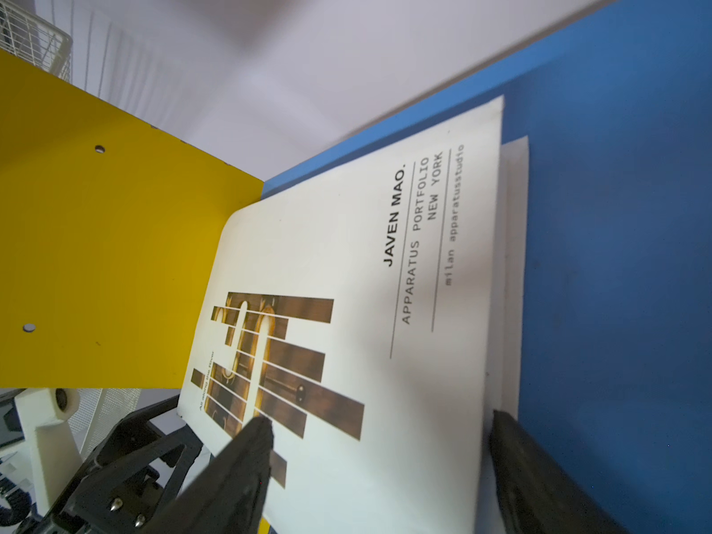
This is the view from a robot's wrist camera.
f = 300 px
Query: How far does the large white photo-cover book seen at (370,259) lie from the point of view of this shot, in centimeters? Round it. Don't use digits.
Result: thirteen centimetres
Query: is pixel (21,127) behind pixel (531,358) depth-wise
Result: yes
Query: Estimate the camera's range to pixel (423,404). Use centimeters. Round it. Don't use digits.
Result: ten centimetres
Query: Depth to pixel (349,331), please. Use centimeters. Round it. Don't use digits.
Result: thirteen centimetres
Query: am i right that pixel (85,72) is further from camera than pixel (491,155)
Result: yes
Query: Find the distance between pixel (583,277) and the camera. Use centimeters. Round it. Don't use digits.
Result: ten centimetres
